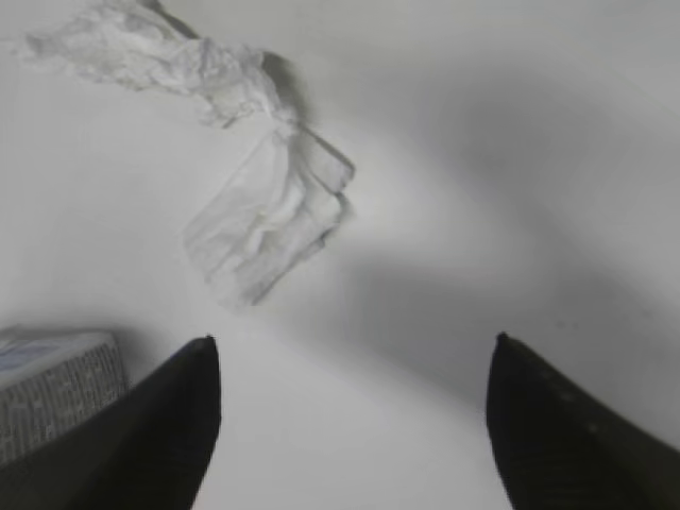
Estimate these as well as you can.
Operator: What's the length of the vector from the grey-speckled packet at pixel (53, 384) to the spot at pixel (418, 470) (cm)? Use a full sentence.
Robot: In the real scene, the grey-speckled packet at pixel (53, 384) and the spot at pixel (418, 470) are separated by 13.5 centimetres, point to point.
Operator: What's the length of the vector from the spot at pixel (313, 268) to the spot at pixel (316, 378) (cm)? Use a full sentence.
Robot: In the real scene, the spot at pixel (313, 268) and the spot at pixel (316, 378) are separated by 4.5 centimetres, point to point.
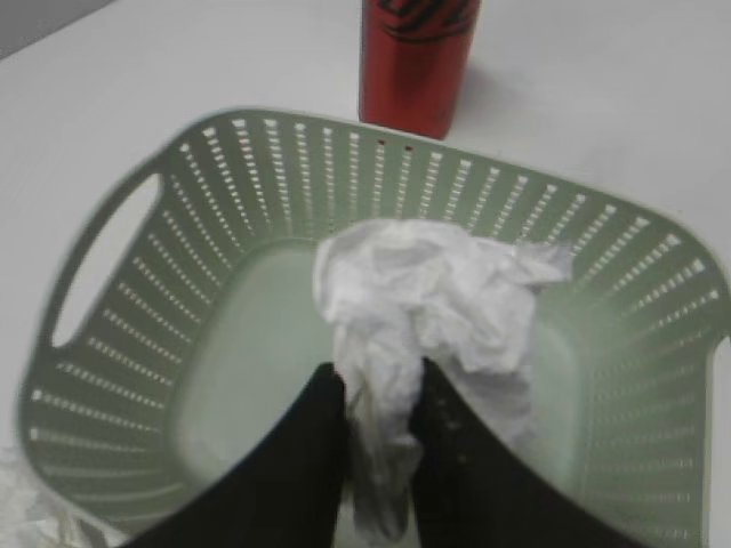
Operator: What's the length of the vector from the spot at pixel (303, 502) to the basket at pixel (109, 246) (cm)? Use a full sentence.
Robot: In the real scene, the spot at pixel (303, 502) and the basket at pixel (109, 246) are separated by 24.7 centimetres, point to point.
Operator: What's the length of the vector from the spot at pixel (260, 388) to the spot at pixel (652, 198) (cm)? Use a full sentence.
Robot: In the real scene, the spot at pixel (260, 388) and the spot at pixel (652, 198) are separated by 22.3 centimetres, point to point.
